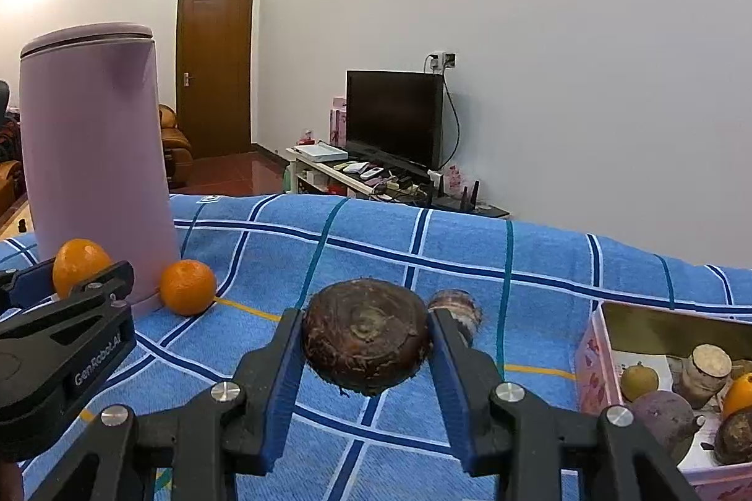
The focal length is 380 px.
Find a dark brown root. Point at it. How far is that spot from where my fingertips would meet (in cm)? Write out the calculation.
Where the fingertips would meet: at (365, 326), depth ≈ 12.9 cm
Dark brown root: at (367, 344), depth ≈ 9.9 cm
Forward = object depth - fingertip depth = 9.9 - 12.9 = -3.0 cm
Right of the fingertips ≈ 0.0 cm
Down from the fingertips ≈ -0.3 cm
Total distance = √(forward² + right² + down²) = √((-3.0)² + 0.0² + (-0.3)²) = 3.0 cm
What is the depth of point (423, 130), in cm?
171.8
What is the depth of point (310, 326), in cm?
10.6
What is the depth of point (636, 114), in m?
0.989
